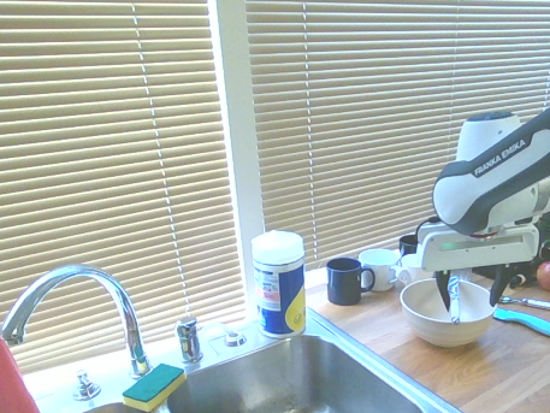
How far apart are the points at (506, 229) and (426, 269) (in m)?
0.140
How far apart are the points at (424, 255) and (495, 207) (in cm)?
21.8
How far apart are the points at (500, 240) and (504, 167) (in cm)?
28.2
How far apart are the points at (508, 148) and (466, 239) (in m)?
0.278
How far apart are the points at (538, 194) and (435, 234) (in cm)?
18.8
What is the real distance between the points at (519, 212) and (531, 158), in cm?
14.1
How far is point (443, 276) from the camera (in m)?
0.834
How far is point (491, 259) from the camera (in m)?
0.808
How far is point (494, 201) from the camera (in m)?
0.569
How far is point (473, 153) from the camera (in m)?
0.697
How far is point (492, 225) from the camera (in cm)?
63.6
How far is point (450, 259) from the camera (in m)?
0.808
